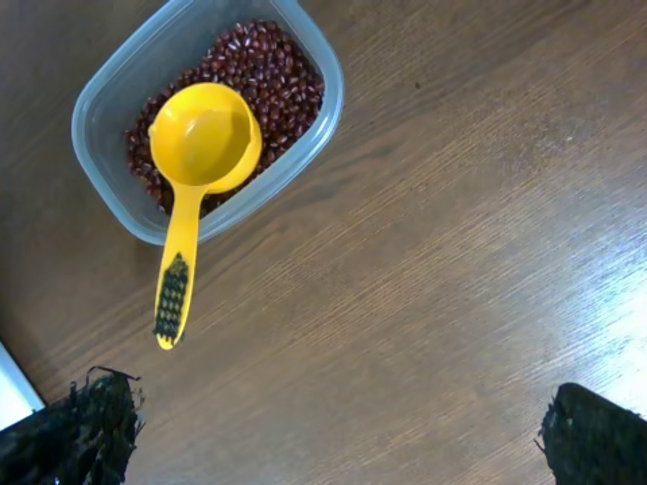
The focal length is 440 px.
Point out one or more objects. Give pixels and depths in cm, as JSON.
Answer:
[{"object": "yellow scoop", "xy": [201, 135], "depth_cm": 27.5}]

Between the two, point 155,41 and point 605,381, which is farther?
point 605,381

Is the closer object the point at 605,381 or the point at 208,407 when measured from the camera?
the point at 605,381

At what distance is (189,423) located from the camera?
1.177 ft

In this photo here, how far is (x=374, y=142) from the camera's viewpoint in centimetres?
30.7

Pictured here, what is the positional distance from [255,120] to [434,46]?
0.441 feet

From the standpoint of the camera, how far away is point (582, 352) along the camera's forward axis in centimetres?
28.8

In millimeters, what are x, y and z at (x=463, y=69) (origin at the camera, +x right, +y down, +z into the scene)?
(95, -117, 290)

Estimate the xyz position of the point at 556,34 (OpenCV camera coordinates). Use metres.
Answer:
(0.152, -0.136, 0.275)

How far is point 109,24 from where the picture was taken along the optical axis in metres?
0.344

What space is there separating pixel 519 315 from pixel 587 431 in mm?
234

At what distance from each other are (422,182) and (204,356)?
0.215m

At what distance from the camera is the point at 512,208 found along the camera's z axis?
29.1cm

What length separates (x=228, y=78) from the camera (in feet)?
0.952

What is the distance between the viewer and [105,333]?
368 mm

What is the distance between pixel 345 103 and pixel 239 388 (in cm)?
23.1

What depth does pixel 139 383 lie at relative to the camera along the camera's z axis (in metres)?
0.365

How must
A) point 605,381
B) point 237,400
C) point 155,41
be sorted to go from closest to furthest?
point 155,41
point 605,381
point 237,400
